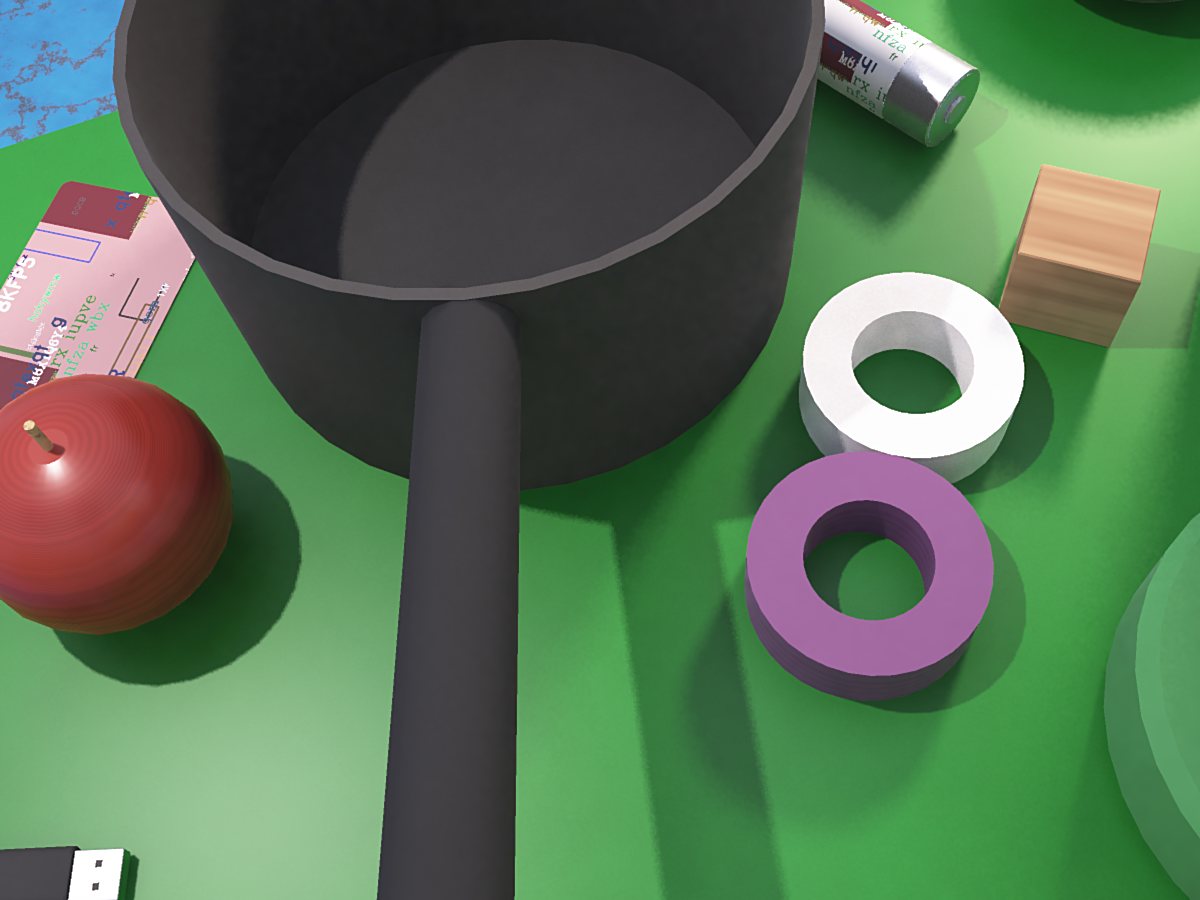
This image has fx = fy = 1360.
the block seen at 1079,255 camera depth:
14 inches.
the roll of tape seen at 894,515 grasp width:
2 inches.
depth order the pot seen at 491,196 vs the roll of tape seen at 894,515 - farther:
The pot.
